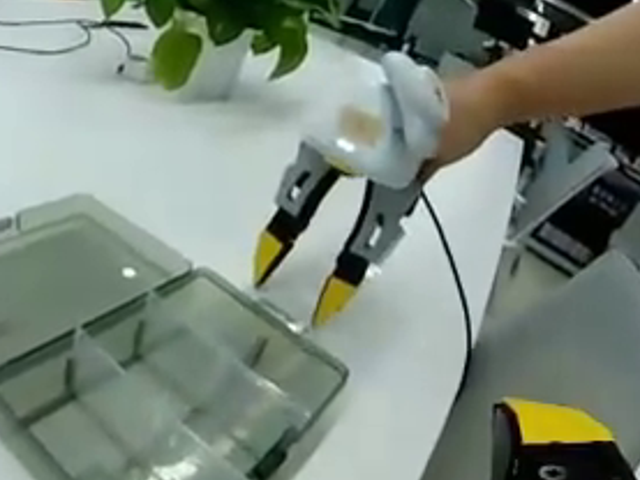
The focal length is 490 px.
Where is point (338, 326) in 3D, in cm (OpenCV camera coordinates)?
(1.6, 6.9, 38.5)

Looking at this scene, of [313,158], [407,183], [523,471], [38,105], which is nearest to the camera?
[523,471]

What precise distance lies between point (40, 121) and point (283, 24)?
358 millimetres

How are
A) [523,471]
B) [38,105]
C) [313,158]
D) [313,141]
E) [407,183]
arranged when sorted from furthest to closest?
[38,105] > [313,158] > [407,183] > [313,141] > [523,471]

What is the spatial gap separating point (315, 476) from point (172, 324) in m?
0.130

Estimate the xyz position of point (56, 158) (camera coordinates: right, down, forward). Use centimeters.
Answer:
(-25.1, -7.8, 41.5)

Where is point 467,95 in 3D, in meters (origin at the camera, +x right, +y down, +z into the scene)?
(0.109, -0.099, 0.327)

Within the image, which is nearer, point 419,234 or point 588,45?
point 588,45

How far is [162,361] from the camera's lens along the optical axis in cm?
28.2

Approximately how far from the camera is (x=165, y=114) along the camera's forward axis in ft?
1.984

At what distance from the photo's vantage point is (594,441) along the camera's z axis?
9.1cm

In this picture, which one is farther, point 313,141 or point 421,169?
point 421,169

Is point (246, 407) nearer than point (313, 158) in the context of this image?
Yes

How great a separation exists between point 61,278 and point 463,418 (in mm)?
308

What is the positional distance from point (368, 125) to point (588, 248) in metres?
2.965

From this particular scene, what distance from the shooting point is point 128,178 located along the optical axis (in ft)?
1.432

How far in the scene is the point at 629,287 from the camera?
32.8cm

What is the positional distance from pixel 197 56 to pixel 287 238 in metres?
0.397

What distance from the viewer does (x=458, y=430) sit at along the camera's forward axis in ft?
1.128

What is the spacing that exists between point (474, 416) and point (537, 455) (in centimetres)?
28.3

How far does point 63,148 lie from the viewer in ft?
1.428

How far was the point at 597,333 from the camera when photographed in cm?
32.2

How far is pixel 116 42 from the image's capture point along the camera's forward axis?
820mm
